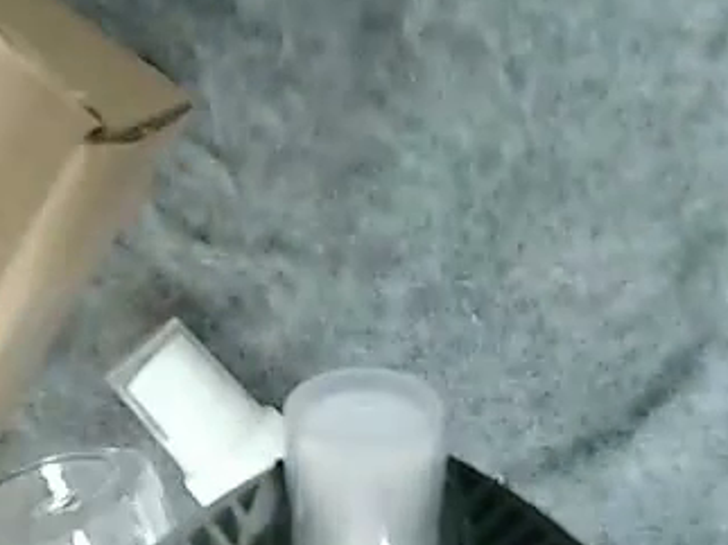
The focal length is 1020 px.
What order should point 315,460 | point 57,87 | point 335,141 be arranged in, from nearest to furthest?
1. point 315,460
2. point 57,87
3. point 335,141

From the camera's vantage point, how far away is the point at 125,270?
203mm

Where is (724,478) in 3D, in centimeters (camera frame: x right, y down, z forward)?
(7.3, 4.2, 20.1)

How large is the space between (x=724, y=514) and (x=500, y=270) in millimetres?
69

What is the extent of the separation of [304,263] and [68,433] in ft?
0.20

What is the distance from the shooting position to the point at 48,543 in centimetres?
21.7

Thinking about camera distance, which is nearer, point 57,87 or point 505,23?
point 57,87

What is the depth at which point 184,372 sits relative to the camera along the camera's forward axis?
198mm

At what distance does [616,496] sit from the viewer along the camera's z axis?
0.20m

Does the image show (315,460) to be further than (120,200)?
No

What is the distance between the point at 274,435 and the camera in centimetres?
19.8

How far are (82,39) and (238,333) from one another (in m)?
0.06

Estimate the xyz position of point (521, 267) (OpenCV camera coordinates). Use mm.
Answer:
(30, -1, 197)

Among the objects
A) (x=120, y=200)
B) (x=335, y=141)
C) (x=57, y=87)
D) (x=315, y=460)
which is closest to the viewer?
(x=315, y=460)

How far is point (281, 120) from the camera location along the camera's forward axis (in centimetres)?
19.5

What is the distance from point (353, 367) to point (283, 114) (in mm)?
50

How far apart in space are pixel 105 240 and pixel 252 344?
0.04 meters

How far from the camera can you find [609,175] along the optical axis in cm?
19.2

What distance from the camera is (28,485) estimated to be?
0.21 m

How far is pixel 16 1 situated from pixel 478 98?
79mm

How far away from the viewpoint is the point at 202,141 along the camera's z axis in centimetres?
19.7

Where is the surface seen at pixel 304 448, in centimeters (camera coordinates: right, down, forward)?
(-0.7, 2.0, 11.3)
